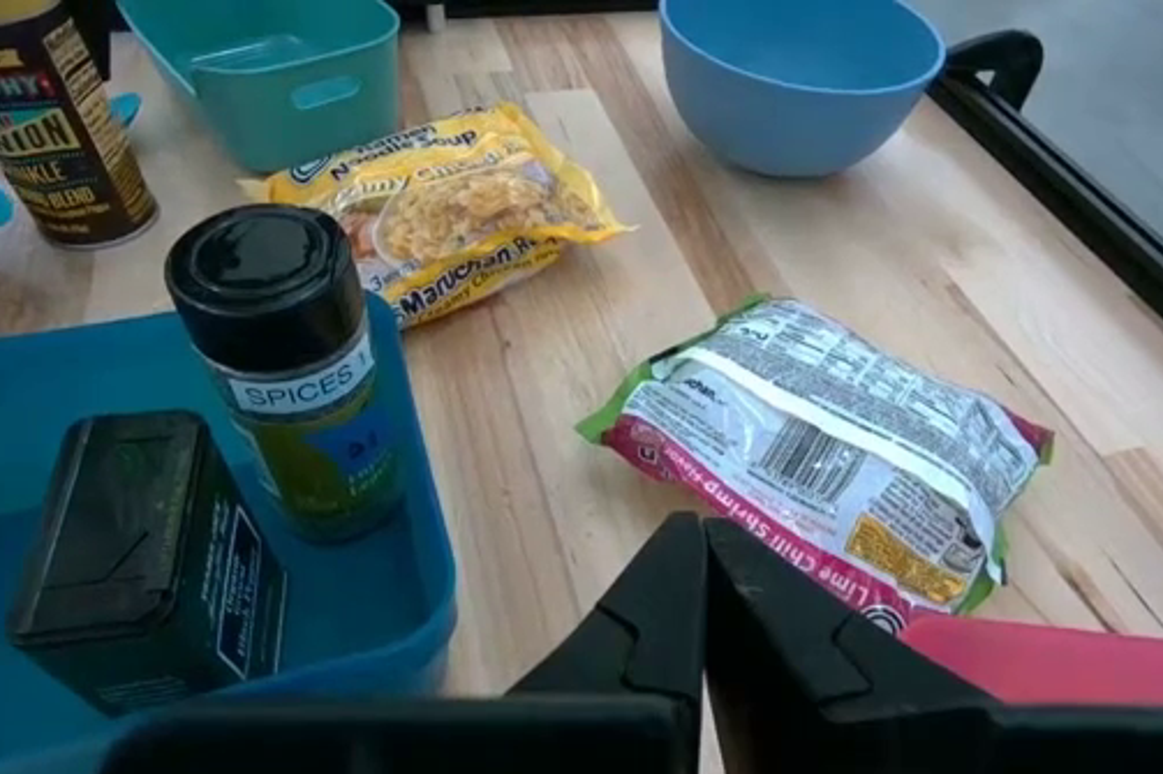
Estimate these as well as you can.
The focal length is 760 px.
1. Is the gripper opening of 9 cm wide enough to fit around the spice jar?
Yep
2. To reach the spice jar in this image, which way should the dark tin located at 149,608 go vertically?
up
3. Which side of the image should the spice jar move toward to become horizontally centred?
right
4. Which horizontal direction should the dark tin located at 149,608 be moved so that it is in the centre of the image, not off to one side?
right
